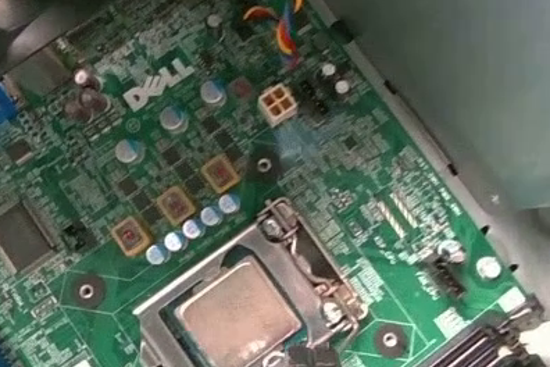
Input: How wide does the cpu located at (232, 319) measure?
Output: 1.3 inches
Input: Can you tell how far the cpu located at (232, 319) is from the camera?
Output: 7.3 inches
